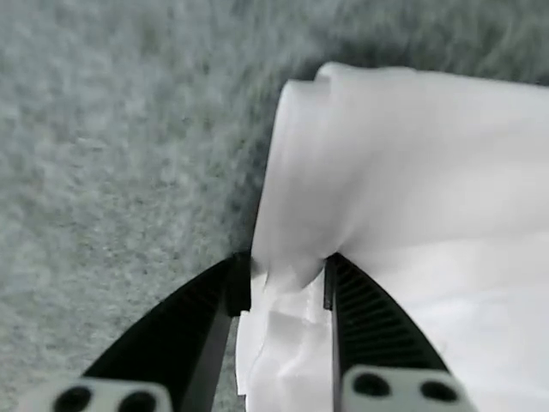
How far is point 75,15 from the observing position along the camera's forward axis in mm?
77

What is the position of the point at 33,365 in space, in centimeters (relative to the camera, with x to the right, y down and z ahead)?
(-9.3, 6.6, 15.8)

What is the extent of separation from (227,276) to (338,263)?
3.3 centimetres

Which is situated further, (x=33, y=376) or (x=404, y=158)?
(x=33, y=376)

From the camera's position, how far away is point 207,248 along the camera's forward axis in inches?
4.68

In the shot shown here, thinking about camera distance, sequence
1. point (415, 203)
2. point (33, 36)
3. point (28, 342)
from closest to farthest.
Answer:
point (33, 36)
point (415, 203)
point (28, 342)

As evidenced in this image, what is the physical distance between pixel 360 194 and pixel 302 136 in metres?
0.024

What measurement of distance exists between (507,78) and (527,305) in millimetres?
78

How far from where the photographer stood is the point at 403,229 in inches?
4.43

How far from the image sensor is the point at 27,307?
0.439 ft

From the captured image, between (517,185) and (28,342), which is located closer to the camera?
(517,185)

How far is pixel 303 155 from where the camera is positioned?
9.8cm

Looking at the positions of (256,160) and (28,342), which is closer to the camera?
(256,160)

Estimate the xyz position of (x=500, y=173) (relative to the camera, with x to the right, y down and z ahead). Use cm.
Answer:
(6.1, -0.7, 10.1)

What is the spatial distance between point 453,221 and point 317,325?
5.8 cm

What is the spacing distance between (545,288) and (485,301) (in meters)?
0.018

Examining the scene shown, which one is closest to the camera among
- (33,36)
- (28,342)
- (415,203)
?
(33,36)

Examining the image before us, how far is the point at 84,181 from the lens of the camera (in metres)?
0.102

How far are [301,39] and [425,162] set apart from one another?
0.044 meters

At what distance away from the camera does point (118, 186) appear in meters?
0.103

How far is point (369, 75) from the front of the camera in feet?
0.284

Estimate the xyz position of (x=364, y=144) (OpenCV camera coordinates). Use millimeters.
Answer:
(25, -14, 96)

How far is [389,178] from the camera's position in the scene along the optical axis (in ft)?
0.336
